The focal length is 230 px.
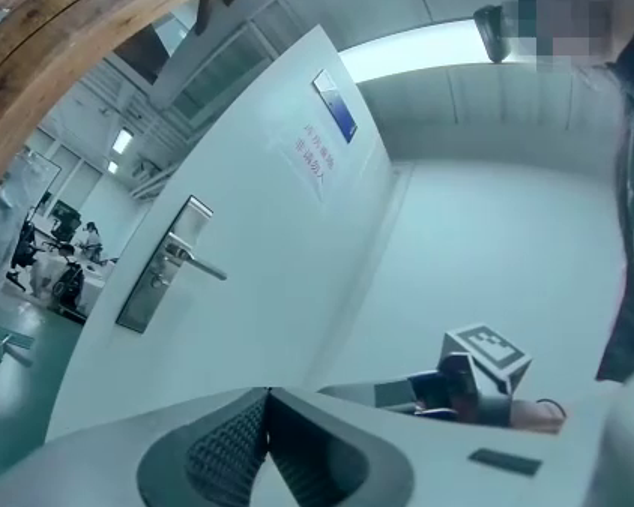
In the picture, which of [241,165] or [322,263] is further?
[322,263]

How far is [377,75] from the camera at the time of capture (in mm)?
1073

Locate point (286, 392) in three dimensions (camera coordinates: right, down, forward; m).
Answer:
(-0.012, 0.063, 0.091)

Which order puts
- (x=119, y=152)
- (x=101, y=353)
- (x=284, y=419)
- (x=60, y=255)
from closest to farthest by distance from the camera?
(x=284, y=419), (x=101, y=353), (x=60, y=255), (x=119, y=152)

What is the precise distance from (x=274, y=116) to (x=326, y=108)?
0.277m

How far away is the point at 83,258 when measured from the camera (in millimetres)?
2758

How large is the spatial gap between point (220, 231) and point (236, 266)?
11.0 centimetres

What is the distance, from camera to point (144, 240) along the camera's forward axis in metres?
0.397

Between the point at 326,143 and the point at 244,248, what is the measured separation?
0.514 m

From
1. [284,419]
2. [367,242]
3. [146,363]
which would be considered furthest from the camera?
[367,242]

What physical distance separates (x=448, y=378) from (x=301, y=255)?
668mm

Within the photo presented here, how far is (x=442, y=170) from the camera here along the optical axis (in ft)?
4.194

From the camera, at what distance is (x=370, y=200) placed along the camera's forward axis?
114.3 centimetres

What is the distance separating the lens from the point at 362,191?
42.35 inches

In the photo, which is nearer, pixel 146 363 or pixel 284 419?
pixel 284 419

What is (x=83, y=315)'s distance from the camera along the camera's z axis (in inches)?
64.40

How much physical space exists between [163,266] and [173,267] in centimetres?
2.6

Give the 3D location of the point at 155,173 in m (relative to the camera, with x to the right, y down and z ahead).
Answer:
(-2.817, -1.537, 3.334)

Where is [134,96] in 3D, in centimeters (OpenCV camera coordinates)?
(-213.3, -207.0, 197.1)

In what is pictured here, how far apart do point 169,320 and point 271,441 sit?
0.504 meters

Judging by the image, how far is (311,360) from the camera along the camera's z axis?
3.193ft

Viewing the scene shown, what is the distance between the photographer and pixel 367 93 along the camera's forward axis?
1526mm

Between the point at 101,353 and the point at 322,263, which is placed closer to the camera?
the point at 101,353
